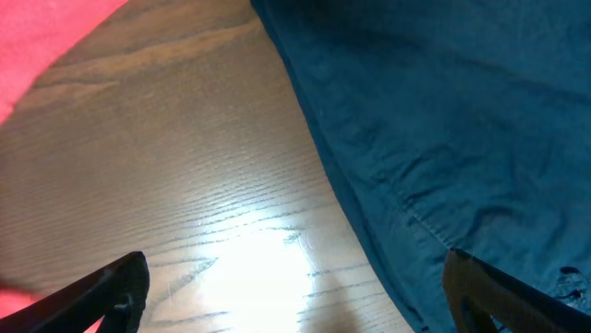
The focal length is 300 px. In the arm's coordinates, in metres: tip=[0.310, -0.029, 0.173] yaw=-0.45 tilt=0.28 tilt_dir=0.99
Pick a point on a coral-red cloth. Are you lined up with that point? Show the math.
Coral-red cloth: at (43, 24)
Going straight down, the gripper lands at: (286, 172)
Error right in the image: about -0.203 m
Error up in the image: about 0.125 m
Image right, in the arm's axes = (cos(yaw), sin(yaw)) = (cos(-0.45), sin(-0.45)) = (0.900, -0.435)
Image up, in the arm's axes = (-sin(yaw), cos(yaw)) = (0.435, 0.900)
Move = error right * image right + error up * image up = -0.203 * (0.900, -0.435) + 0.125 * (0.435, 0.900) = (-0.128, 0.201) m
Goal = tip + move = (0.310, -0.029) + (-0.128, 0.201) = (0.182, 0.172) m
Distance to move = sqrt((-0.128)^2 + 0.201^2) = 0.238 m
Lined up (within 0.02 m)? 0.238 >= 0.02, so no
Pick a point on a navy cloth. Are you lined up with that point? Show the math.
Navy cloth: at (441, 83)
Going straight down, the gripper lands at: (286, 172)
Error right in the image: about 0.128 m
Error up in the image: about 0.078 m
Image right, in the arm's axes = (cos(yaw), sin(yaw)) = (cos(-0.45), sin(-0.45)) = (0.900, -0.435)
Image up, in the arm's axes = (-sin(yaw), cos(yaw)) = (0.435, 0.900)
Move = error right * image right + error up * image up = 0.128 * (0.900, -0.435) + 0.078 * (0.435, 0.900) = (0.149, 0.015) m
Goal = tip + move = (0.310, -0.029) + (0.149, 0.015) = (0.459, -0.014) m
Distance to move = sqrt(0.149^2 + 0.015^2) = 0.150 m
Lined up (within 0.02 m)? 0.150 >= 0.02, so no
